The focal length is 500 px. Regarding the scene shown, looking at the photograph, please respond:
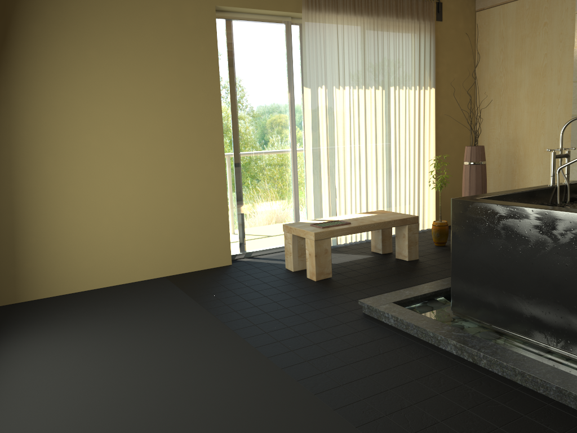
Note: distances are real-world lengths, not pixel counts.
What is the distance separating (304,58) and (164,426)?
3.64 meters

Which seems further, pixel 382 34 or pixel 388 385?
pixel 382 34

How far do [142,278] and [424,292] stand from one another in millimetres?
2342

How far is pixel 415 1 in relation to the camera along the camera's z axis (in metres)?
5.37

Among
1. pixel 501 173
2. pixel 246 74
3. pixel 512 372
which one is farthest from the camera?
pixel 501 173

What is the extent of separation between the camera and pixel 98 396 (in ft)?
7.71

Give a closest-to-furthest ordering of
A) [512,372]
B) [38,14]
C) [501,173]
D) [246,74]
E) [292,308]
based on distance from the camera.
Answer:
[512,372]
[292,308]
[38,14]
[246,74]
[501,173]

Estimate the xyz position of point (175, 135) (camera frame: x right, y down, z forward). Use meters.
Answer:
(-0.97, -0.63, 4.28)

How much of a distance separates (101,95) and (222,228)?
1.52 m

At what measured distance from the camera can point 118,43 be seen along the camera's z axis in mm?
3981

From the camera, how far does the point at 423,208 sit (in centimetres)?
576

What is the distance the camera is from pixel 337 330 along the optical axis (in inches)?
118

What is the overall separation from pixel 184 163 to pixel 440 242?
261 centimetres

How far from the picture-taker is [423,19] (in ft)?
18.0

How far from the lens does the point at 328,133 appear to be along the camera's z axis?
16.4ft

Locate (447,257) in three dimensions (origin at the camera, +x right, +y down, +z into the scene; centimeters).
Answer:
(146, 44, 458)

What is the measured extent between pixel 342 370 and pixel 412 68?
3.92 metres

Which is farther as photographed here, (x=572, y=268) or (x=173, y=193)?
(x=173, y=193)

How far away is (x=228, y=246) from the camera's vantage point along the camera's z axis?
464 centimetres

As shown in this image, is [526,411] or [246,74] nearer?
[526,411]

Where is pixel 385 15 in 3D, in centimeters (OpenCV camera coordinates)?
(101, -201, 520)

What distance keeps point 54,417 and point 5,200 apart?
2.11 meters

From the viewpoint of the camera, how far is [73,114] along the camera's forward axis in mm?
3875
